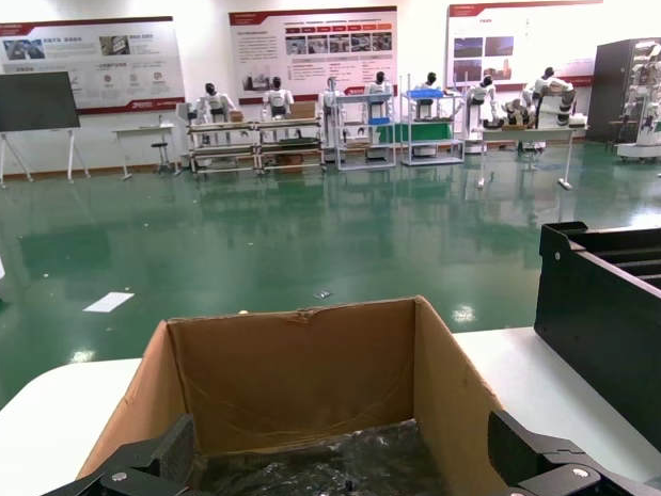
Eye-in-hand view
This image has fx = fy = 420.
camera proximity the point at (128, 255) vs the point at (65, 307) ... point at (65, 307)
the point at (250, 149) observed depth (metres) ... 5.99
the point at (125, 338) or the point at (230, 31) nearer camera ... point at (125, 338)
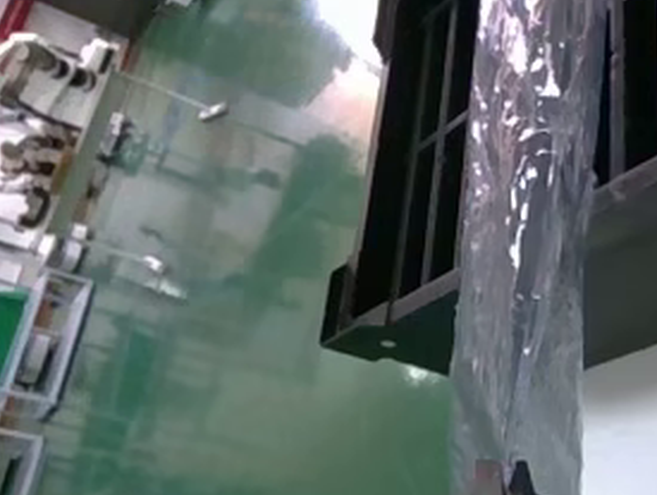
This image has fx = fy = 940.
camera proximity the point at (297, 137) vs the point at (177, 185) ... point at (297, 137)
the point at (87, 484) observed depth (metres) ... 5.33
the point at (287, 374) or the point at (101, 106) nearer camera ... point at (287, 374)
